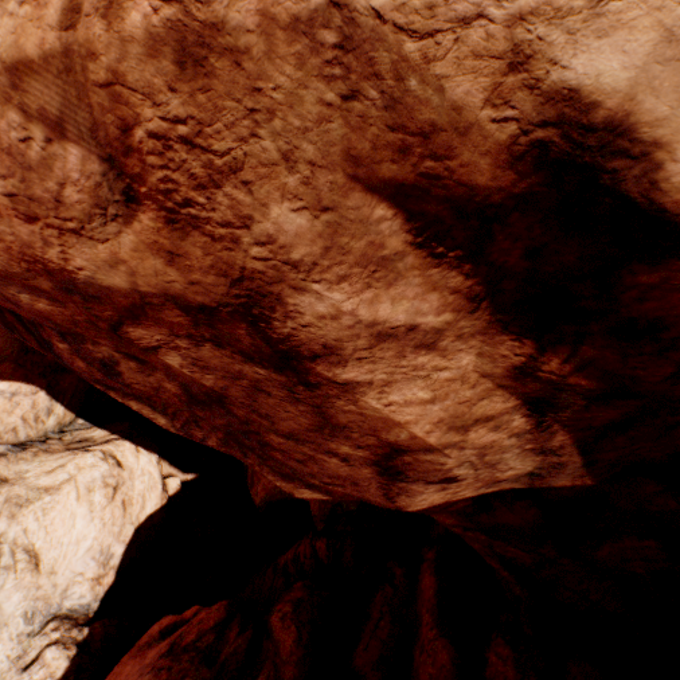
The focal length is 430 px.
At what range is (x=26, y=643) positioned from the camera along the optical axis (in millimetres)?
9177

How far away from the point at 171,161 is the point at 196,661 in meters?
8.32

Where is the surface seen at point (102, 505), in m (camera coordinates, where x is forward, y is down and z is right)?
(10.85, 4.07, -5.78)

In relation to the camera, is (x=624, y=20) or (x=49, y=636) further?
(x=49, y=636)

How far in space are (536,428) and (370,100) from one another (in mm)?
2528

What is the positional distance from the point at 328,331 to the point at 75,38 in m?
1.56

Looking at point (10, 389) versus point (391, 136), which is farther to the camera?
point (10, 389)

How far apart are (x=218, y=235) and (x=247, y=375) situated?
51.8 inches

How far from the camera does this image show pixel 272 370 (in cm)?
295

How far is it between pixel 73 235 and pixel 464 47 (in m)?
1.99

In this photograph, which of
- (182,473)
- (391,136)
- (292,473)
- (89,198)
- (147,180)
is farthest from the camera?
(182,473)

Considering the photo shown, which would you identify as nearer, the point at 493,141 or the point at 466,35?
the point at 466,35

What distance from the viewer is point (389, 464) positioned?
3603 mm

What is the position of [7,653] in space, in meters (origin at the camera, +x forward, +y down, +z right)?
(8.95, 6.28, -6.62)

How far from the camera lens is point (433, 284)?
7.05 feet

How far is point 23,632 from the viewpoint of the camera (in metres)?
9.28

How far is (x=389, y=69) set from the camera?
1.43 m

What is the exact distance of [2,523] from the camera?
32.1 ft

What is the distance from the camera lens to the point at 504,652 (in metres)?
6.58

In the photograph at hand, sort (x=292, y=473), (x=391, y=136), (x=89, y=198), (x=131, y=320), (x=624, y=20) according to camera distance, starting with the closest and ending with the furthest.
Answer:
(x=624, y=20) → (x=391, y=136) → (x=89, y=198) → (x=131, y=320) → (x=292, y=473)

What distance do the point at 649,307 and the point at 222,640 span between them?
343 inches

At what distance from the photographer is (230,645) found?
7588mm

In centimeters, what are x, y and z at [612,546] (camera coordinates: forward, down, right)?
(443, 221, 292)
